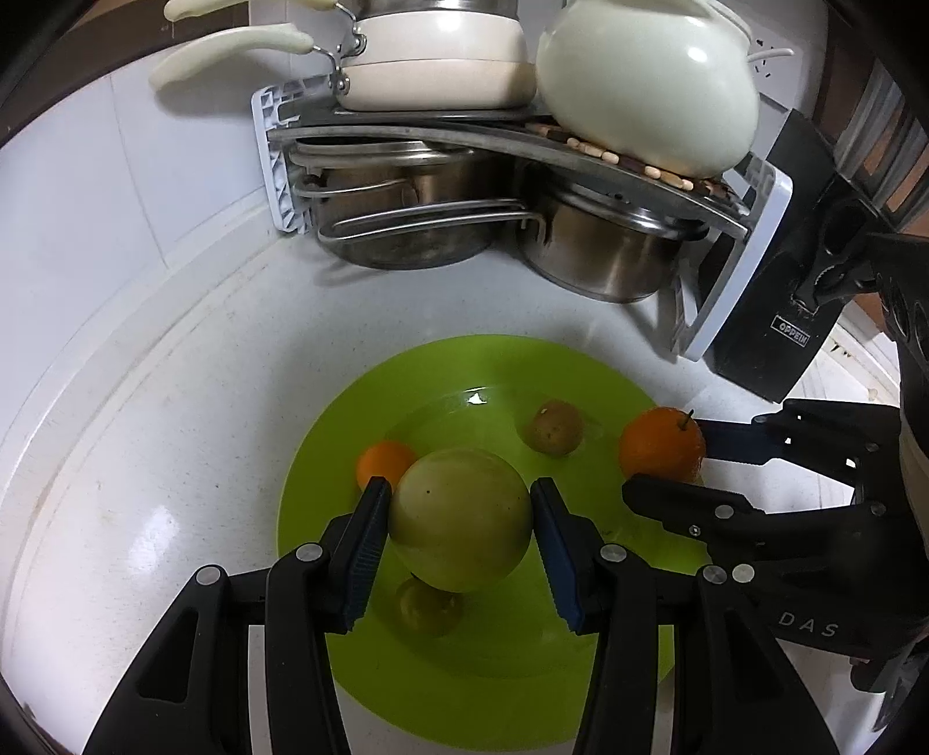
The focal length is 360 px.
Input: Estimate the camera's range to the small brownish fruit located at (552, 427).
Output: roughly 18 centimeters
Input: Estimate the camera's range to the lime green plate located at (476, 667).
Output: roughly 12 centimeters
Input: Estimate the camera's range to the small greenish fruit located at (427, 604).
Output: roughly 12 centimeters
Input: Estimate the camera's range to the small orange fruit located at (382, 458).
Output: roughly 15 centimeters
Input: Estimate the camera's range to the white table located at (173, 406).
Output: roughly 20 centimeters
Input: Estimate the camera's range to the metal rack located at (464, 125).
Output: roughly 19 centimeters
